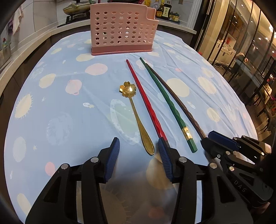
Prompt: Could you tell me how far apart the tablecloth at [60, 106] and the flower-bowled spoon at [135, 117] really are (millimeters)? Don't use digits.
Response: one hundred twenty-four millimetres

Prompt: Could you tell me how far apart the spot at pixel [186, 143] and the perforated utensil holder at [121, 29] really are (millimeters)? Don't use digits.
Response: two hundred seventy-nine millimetres

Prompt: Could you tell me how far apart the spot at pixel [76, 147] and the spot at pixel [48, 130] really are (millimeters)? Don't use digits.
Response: fifty-seven millimetres

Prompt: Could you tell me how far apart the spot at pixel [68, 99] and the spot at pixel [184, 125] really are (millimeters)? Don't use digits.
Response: one hundred eighty-seven millimetres

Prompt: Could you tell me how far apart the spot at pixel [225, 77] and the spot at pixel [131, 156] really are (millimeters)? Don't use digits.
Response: three thousand three hundred fifty-one millimetres

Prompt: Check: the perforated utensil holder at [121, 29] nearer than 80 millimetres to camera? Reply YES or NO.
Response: NO

